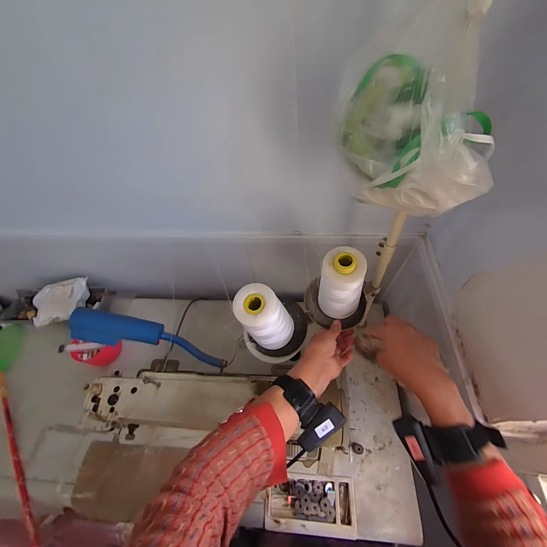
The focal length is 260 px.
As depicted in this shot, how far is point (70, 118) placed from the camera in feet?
2.316

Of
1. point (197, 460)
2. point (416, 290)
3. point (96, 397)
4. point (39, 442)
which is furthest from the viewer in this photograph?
point (39, 442)

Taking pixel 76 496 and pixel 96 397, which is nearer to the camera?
pixel 96 397

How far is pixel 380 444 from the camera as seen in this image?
1.885 feet

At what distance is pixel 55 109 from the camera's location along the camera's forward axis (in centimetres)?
64.9

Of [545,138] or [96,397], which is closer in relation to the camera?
[545,138]

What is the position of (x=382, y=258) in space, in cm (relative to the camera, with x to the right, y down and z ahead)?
(19.1, -2.7, 45.2)

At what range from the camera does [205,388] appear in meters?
0.475

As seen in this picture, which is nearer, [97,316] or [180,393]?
[180,393]

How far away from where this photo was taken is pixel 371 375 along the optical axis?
0.652 m

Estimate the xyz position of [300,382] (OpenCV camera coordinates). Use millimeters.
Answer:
(39, 156, 369)

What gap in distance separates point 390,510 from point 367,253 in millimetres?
526

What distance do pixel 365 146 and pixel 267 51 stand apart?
1.130ft

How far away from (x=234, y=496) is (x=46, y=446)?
66.2 cm

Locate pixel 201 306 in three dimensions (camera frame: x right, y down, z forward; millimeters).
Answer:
(-220, 100, 783)

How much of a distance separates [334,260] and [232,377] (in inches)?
12.16

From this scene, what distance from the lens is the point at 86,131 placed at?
0.742m

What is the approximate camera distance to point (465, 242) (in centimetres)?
43.5

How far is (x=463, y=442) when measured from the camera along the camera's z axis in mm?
287

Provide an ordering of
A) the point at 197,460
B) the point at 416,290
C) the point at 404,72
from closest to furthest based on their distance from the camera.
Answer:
the point at 404,72 → the point at 197,460 → the point at 416,290

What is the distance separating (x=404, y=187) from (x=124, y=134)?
82.9 cm

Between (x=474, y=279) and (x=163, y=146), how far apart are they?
3.016 feet

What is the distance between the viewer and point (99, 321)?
22.68 inches
